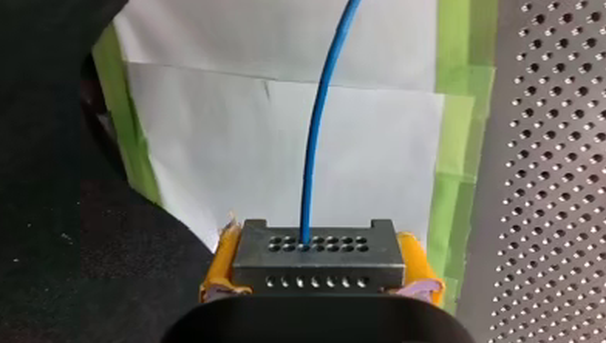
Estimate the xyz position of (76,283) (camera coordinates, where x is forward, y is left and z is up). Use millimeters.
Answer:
(543, 262, -130)

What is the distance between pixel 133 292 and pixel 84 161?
0.629 feet

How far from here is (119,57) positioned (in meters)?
0.586

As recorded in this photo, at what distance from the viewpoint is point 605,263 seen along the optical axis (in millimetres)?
448

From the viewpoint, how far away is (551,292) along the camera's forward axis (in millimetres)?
481

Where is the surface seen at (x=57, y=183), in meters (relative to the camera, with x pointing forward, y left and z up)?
(0.592, 0.307, -0.015)

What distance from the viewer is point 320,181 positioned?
54.8cm

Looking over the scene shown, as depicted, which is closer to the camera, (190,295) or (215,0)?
(215,0)

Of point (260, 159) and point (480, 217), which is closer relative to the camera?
point (480, 217)

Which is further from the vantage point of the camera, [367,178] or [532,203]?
[367,178]

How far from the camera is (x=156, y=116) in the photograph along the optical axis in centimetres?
60.1

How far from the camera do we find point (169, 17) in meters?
0.536

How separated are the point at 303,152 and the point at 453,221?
0.600ft

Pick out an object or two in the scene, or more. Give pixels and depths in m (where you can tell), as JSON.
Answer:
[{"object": "table", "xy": [569, 173], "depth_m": 0.433}, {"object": "connector", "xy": [319, 249]}, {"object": "blue cable", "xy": [314, 129]}]

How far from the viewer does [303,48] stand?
1.589 ft

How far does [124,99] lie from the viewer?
0.609m

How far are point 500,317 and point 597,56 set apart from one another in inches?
11.44

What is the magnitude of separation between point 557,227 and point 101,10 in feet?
1.724
